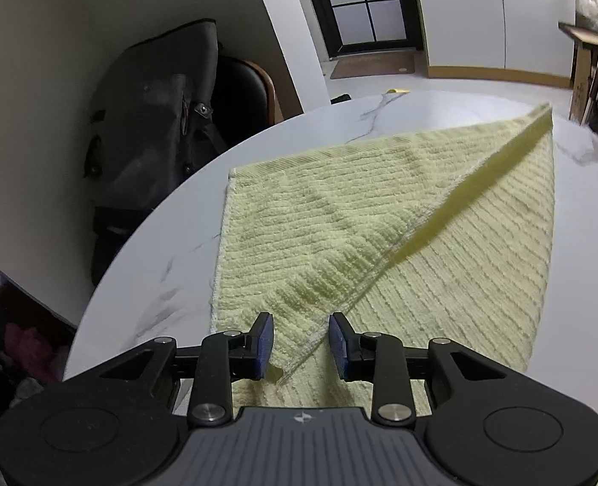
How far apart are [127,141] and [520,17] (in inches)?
76.27

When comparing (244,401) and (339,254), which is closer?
(244,401)

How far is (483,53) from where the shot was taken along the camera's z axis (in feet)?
4.452

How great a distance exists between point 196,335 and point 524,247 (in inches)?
8.57

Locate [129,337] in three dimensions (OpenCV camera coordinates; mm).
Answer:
(-131, 73, 212)

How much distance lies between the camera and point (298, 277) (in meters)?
0.184

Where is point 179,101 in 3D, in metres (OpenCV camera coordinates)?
(-0.224, -0.263, 0.520)

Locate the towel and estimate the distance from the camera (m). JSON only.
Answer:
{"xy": [392, 229], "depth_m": 0.187}

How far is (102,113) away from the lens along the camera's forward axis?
1.832 feet

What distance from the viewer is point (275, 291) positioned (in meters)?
0.183

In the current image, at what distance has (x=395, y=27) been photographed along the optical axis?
6.057ft

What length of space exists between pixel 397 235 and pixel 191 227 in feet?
0.572

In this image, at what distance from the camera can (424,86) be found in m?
1.584

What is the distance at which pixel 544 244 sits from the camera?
15.5 cm

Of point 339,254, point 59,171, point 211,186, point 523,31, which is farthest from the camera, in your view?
point 523,31

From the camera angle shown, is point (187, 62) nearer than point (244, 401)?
No

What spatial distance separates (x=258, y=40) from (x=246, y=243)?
0.573 meters

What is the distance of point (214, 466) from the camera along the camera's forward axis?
0.041 metres
